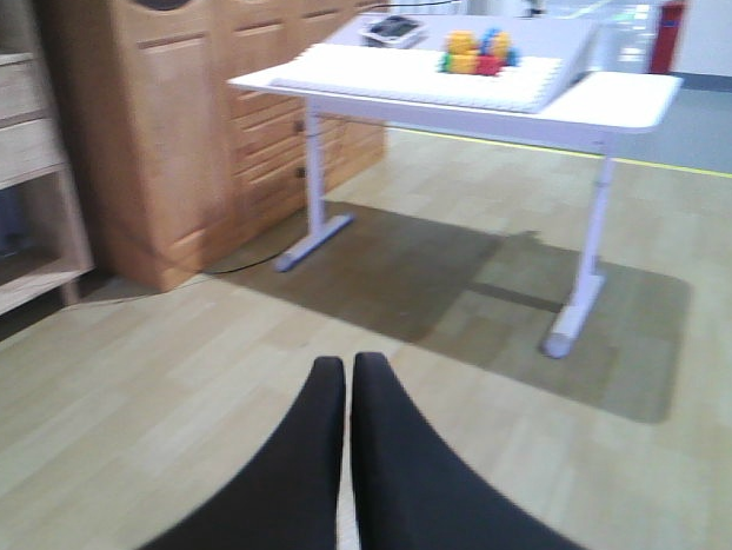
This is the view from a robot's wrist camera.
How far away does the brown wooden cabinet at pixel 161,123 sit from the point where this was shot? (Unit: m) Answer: 1.725 metres
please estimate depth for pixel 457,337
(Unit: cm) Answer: 169.5 centimetres
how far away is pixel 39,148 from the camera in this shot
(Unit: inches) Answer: 63.3 inches
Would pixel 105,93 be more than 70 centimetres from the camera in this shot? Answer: yep
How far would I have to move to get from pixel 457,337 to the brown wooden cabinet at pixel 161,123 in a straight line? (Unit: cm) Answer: 108.3 centimetres
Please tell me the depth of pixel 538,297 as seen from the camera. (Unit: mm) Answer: 1866 millimetres
